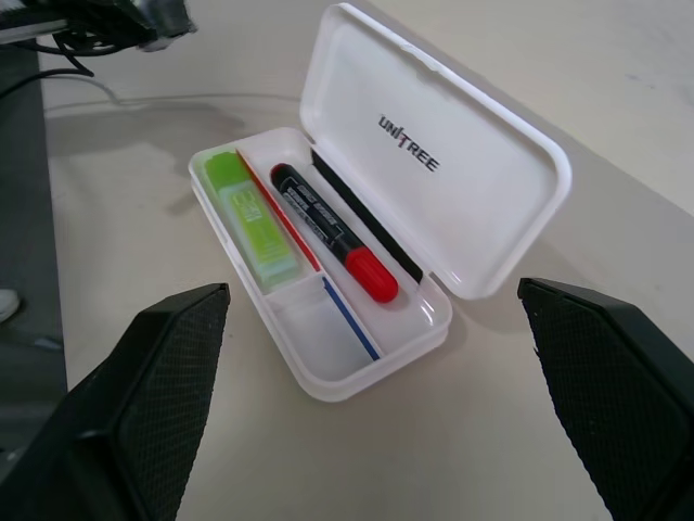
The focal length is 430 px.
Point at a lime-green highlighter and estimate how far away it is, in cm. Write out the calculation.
Position in the image: (273, 263)
Edge pixels: (232, 227), (269, 208)
Span in pixels = sqrt((269 - 232)^2 + (227 - 208)^2) = 42 px
Actual span ≈ 2.5 cm
Distance from the camera = focal length * actual span / span in pixels = 430 * 2.5 / 42 = 25.6 cm
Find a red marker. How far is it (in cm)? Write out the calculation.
Position in the image: (360, 261)
Edge pixels: (323, 243), (344, 223)
Span in pixels = sqrt((344 - 323)^2 + (243 - 223)^2) = 29 px
Actual span ≈ 1.6 cm
Distance from the camera = focal length * actual span / span in pixels = 430 * 1.6 / 29 = 23.7 cm
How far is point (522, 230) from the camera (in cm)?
18.8
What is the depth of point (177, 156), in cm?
31.3
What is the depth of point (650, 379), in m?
0.061
